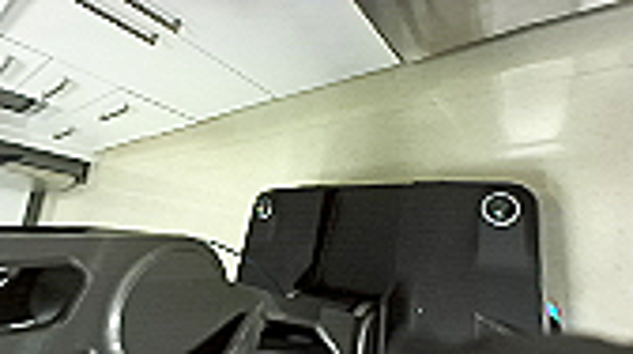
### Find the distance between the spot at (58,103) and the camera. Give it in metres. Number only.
1.512

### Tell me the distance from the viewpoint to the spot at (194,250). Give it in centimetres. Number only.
22.5

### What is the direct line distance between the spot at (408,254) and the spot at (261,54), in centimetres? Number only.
68.8

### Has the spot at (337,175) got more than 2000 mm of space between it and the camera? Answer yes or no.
No

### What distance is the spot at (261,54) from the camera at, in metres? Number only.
0.977

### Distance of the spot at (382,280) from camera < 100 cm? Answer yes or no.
Yes

